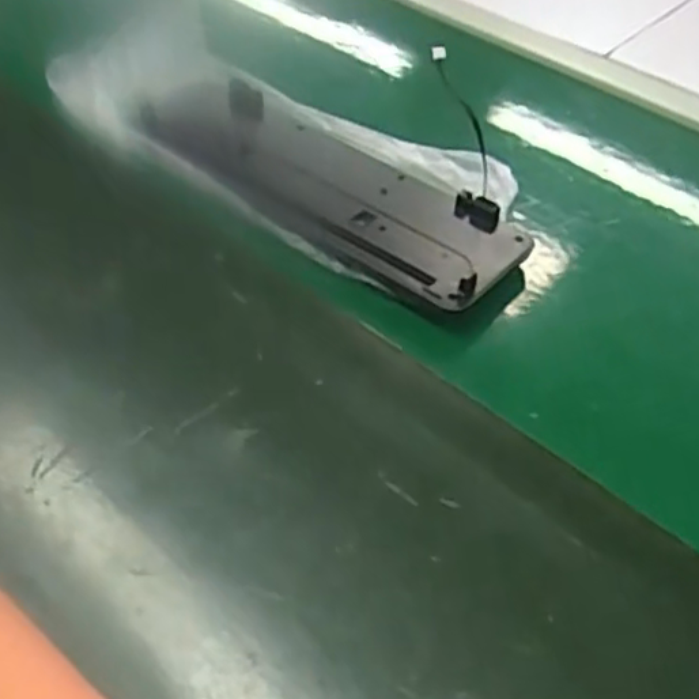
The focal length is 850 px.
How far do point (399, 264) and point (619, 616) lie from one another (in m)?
0.273

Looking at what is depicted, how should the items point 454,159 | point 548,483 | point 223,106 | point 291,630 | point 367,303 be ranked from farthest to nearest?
1. point 223,106
2. point 454,159
3. point 367,303
4. point 548,483
5. point 291,630

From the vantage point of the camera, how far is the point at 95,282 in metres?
0.664

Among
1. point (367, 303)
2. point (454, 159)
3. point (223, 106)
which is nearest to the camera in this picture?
point (367, 303)

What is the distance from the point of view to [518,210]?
0.666 metres

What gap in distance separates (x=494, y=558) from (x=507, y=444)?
0.080 m

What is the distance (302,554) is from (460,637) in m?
0.094

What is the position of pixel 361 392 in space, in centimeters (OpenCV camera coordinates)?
(0.7, 2.7, 54.3)

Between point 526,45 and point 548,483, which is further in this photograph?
point 526,45

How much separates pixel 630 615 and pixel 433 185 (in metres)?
0.348

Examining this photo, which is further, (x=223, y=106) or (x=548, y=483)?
(x=223, y=106)

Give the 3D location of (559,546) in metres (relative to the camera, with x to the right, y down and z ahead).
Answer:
(0.116, 0.108, 0.472)

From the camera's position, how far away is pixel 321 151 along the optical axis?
2.328 ft

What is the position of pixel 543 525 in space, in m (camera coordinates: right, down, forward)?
(0.109, 0.099, 0.481)

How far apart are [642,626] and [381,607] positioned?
13.4cm

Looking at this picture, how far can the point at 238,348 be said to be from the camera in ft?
1.851

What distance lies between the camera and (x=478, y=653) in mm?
435

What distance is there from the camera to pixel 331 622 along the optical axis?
44.7cm

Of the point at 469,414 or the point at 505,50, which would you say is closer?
the point at 469,414

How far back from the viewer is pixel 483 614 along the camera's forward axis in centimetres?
44.9

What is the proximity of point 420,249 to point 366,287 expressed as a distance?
4.9 centimetres

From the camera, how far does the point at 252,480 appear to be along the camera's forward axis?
495 mm

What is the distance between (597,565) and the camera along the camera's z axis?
0.464 meters
